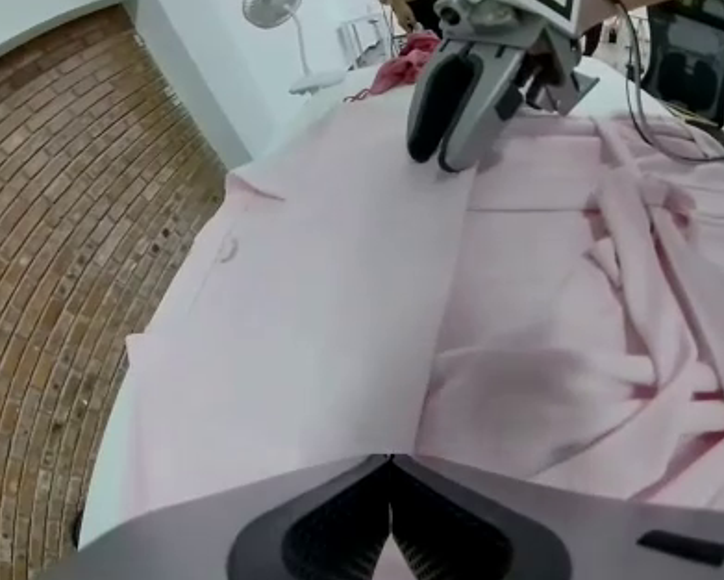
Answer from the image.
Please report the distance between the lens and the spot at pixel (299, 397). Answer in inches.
5.6 inches

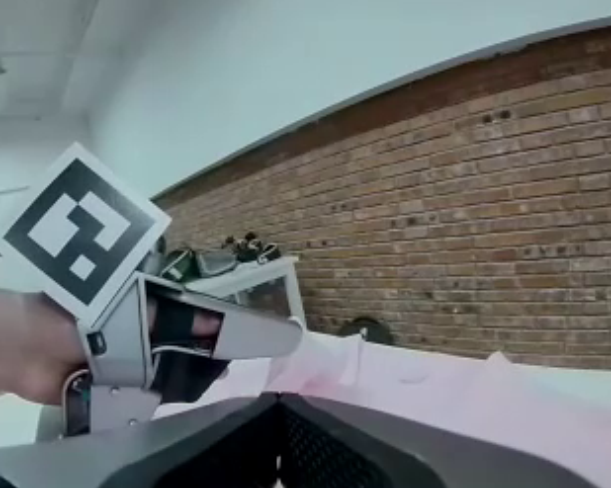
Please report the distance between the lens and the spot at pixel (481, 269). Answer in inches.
45.6 inches

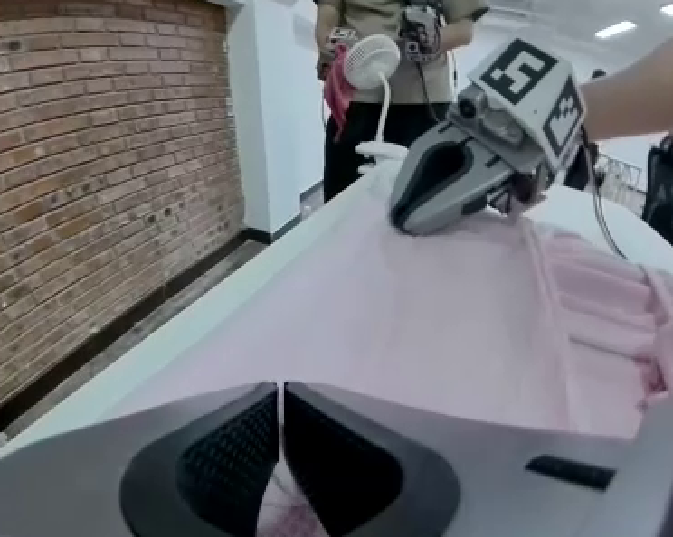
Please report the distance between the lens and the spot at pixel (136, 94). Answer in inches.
30.0 inches

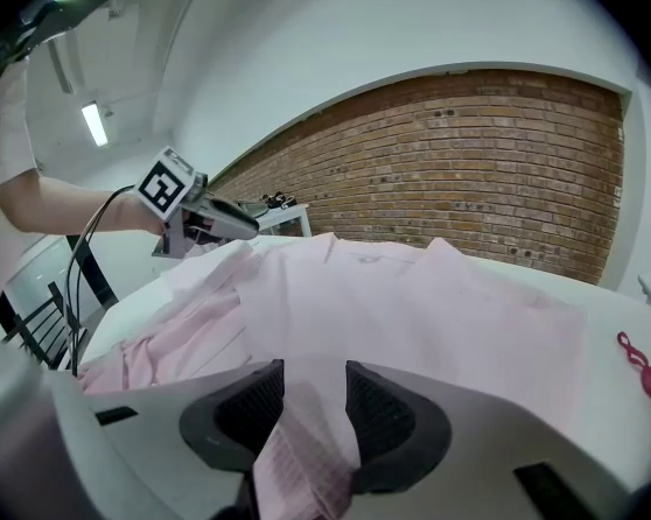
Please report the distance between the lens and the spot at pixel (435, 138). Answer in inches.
32.3 inches

